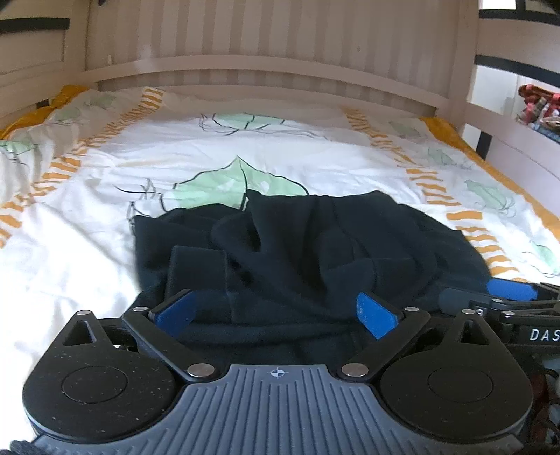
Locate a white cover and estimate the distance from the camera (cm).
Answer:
(87, 245), 24.3 cm

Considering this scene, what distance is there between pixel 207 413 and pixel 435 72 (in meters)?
1.484

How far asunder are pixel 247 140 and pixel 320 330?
0.461m

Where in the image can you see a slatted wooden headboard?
(280, 42)

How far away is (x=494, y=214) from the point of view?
401mm

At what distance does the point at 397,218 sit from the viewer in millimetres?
298

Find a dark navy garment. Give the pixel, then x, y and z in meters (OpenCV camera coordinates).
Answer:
(315, 245), at (0.039, 0.011, 0.265)

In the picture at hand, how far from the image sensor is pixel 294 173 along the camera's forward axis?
49.5 centimetres

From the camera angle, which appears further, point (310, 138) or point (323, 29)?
point (323, 29)

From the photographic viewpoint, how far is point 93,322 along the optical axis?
0.249 ft

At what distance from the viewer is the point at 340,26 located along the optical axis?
846 millimetres

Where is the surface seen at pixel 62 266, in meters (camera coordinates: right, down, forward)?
(-0.247, 0.037, 0.223)

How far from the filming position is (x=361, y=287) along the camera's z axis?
203mm

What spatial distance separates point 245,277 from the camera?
0.229 meters

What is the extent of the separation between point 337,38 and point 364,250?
3.531 ft

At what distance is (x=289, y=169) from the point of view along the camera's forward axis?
19.85 inches

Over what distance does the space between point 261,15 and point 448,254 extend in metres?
1.123

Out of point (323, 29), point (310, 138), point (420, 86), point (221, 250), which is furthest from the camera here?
point (420, 86)

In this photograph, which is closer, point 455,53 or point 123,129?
point 123,129

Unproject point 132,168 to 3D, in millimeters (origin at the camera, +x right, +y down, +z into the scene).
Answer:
(-281, -128, 441)
